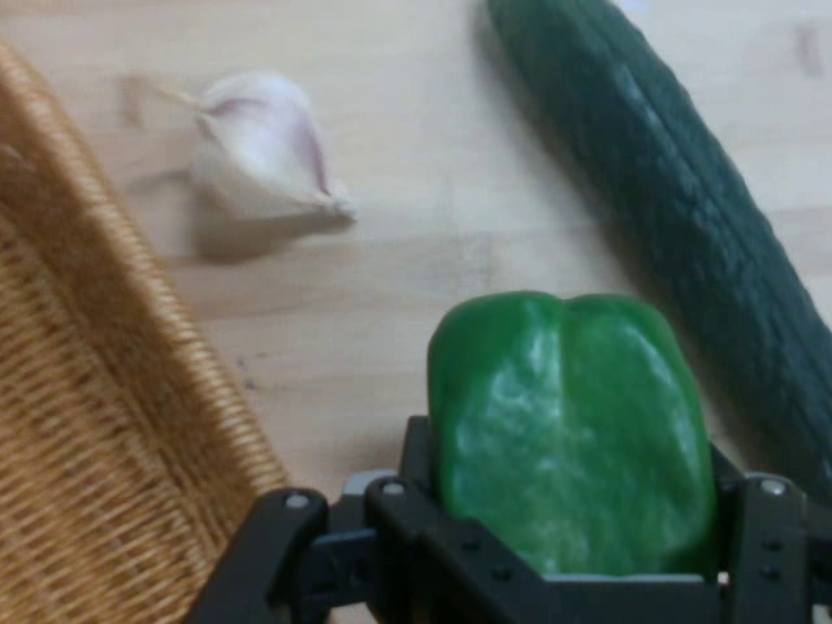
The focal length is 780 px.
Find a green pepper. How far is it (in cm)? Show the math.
Pixel: (570, 441)
Edge pixels: (432, 435), (706, 435)
Apparent size = 706 − 432 = 274 px
Real size ≈ 4.9 cm
Distance from the camera = focal length × real size / apparent size = 780 × 4.9 / 274 = 13.9 cm
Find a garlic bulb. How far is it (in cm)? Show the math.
Pixel: (258, 163)
Edge pixels: (191, 175), (316, 124)
Apparent size = √((316 − 191)² + (175 − 124)²) = 135 px
Real size ≈ 4.4 cm
Distance from the camera = focal length × real size / apparent size = 780 × 4.4 / 135 = 25.4 cm
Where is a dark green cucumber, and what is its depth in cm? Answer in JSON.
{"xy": [631, 126], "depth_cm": 25.6}
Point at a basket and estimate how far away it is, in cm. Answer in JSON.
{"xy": [137, 460], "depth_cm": 26.7}
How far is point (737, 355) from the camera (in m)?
0.255
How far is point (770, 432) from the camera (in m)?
0.257
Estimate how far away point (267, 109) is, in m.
0.249
